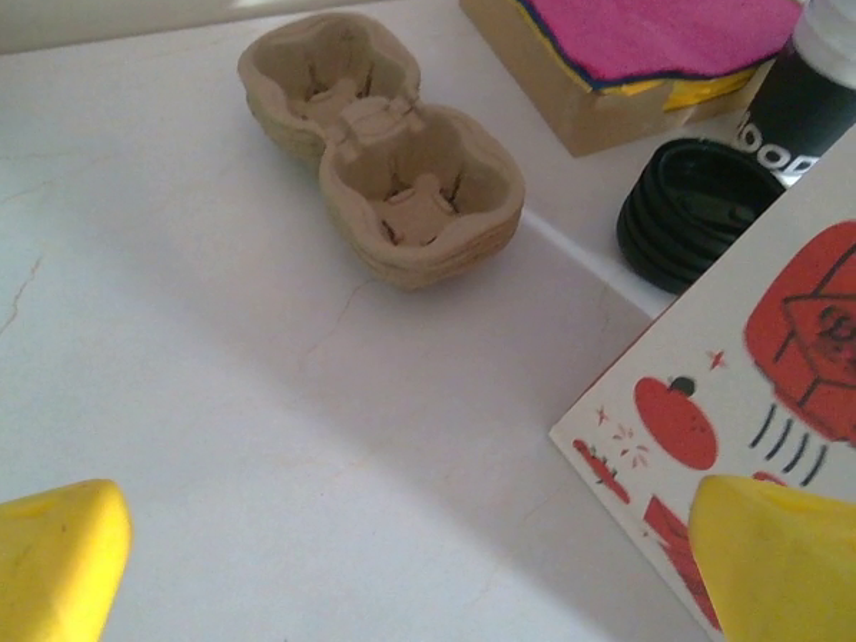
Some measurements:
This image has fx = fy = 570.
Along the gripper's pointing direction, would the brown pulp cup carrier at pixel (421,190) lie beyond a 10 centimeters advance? Yes.
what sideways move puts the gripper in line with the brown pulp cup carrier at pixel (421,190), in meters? Best guess: 0.011 meters to the right.
